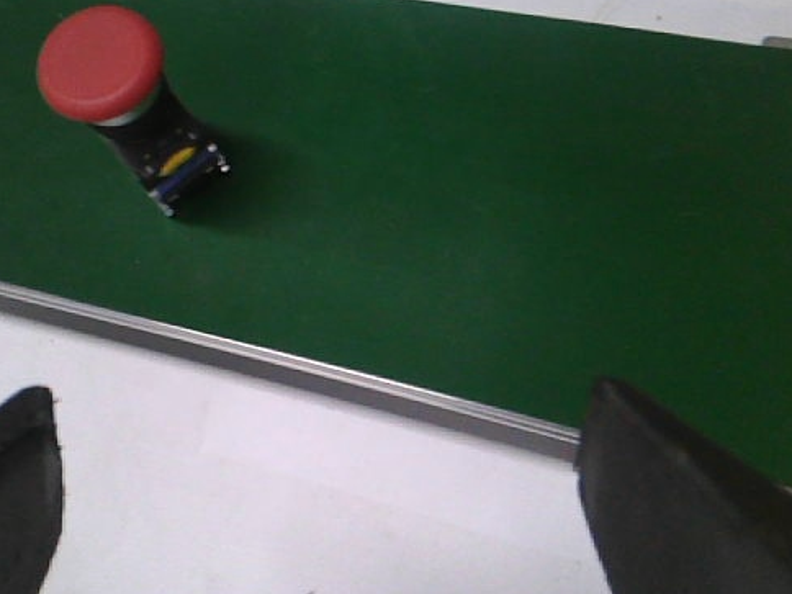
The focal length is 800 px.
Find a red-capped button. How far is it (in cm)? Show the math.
Position in the image: (100, 64)
Edge pixels: (38, 63), (162, 63)
Span in pixels = 162 - 38 = 124 px
True span ≈ 3.4 cm
Depth = focal length × true span / span in pixels = 800 × 3.4 / 124 = 21.9 cm
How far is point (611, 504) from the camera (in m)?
0.099
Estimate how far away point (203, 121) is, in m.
0.309
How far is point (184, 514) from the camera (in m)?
0.324
